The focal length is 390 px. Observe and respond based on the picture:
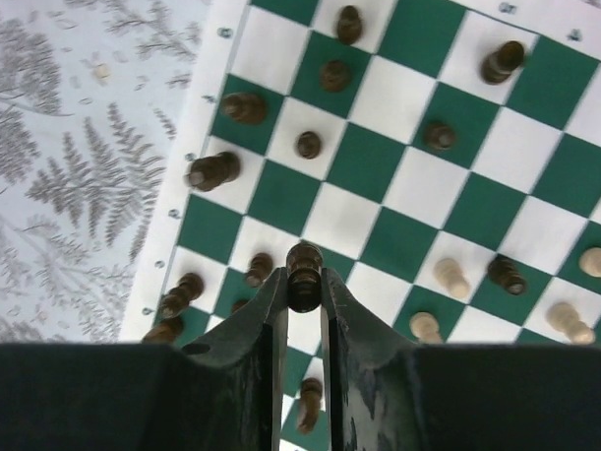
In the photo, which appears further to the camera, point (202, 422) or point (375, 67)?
point (375, 67)

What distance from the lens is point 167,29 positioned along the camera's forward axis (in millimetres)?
220

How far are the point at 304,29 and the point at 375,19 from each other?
38mm

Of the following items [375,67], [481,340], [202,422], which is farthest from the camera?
[481,340]

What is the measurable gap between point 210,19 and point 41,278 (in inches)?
8.25

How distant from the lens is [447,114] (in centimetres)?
21.0

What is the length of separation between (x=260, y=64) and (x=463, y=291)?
169mm

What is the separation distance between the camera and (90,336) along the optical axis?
0.915 ft

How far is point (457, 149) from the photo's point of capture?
214mm

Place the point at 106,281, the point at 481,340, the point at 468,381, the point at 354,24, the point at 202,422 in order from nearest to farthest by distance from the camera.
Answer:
the point at 468,381, the point at 202,422, the point at 354,24, the point at 481,340, the point at 106,281

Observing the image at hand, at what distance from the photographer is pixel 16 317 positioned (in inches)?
11.17

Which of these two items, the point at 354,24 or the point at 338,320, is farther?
the point at 354,24

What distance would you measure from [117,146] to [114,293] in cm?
10.1

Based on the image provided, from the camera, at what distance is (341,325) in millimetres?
89

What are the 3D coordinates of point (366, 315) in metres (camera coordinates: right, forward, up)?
(0.017, 0.096, -0.023)

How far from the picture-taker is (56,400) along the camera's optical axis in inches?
1.23

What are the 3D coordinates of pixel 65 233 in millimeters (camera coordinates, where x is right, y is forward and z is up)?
(-159, 261, -6)

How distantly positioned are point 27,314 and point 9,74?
16.5 cm

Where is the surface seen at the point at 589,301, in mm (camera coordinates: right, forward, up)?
(173, 225, -46)

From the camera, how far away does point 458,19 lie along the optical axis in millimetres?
199

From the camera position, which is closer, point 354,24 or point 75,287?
point 354,24

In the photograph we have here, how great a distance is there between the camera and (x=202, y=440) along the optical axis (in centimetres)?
5.2

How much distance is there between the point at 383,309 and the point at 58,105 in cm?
23.9
